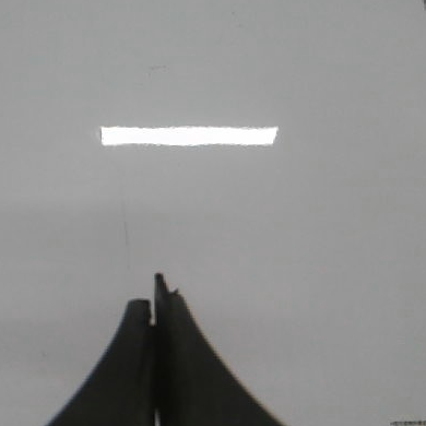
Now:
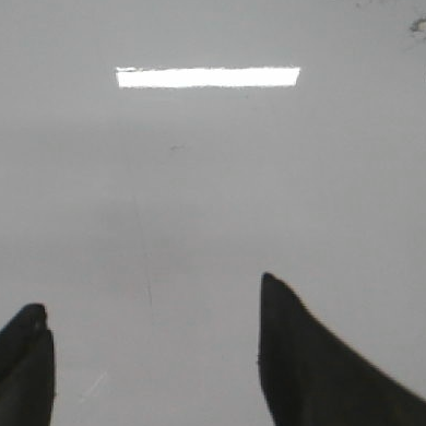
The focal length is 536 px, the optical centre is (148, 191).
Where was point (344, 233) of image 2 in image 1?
[341, 164]
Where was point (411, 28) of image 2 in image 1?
out of view
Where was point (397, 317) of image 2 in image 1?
[402, 262]
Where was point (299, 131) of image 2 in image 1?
[289, 51]
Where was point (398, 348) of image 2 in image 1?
[405, 300]
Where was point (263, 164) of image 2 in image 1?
[251, 86]
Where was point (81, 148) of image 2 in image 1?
[51, 66]
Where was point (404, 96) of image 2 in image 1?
[399, 15]
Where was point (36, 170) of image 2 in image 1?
[1, 91]
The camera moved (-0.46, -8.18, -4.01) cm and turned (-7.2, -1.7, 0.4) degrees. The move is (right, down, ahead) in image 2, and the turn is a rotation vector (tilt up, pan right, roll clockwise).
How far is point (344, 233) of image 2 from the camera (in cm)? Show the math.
Match in image 1: (341, 164)
Lens distortion: small
With the camera's turn undone = (341, 164) rotated by (7.2, 1.7, -0.4) degrees = (362, 94)
Parallax in y = 94 - 233 = -139 px
Pixels from centre = 94 - 191 = -97 px
Depth = (focal length · move down - pixels from centre · move ahead) / parallax = (536 · (-8.18) - (-97) · (-4.01)) / (-139) = (-4384.48 - 388.97) / (-139) = -4773.45 / (-139) = 34.3 cm
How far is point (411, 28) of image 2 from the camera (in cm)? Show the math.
Match in image 1: out of view, so can't triangulate
Depth ≈ 32.4 cm
